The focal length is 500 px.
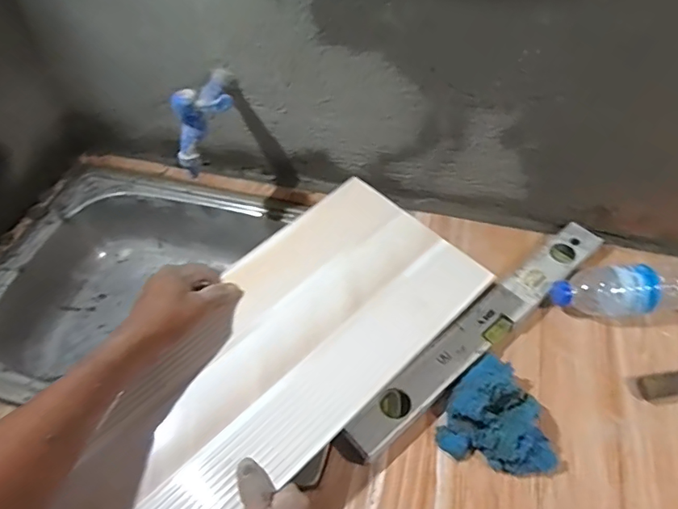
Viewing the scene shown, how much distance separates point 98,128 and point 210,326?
1.630 ft

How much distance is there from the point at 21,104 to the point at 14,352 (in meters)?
0.365

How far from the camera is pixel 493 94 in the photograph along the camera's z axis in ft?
1.981

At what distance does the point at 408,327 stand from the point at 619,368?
0.887ft

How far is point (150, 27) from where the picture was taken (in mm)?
786

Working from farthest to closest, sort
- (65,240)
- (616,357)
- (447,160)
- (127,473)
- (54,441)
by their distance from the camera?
(65,240)
(447,160)
(616,357)
(127,473)
(54,441)

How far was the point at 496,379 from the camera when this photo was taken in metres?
0.545

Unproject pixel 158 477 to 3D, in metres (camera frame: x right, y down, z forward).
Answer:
(-0.169, 0.209, 0.468)

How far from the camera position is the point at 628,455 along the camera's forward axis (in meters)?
0.536

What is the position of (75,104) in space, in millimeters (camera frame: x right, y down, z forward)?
(-434, -246, 825)

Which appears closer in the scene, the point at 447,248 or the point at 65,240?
the point at 447,248

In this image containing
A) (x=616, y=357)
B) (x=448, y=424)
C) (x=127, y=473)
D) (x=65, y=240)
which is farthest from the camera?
(x=65, y=240)

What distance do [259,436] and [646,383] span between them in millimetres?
435

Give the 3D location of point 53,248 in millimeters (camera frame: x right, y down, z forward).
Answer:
(-450, -10, 790)

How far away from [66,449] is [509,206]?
0.629 meters

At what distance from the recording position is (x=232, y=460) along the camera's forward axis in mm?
476

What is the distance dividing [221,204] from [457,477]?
0.525 m

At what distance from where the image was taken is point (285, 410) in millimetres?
502

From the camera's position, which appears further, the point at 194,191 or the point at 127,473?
the point at 194,191

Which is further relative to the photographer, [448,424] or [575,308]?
[575,308]

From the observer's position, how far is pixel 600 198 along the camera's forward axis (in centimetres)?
70.1

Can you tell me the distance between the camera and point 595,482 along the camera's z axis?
52.0 centimetres

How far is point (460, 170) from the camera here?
0.728 m
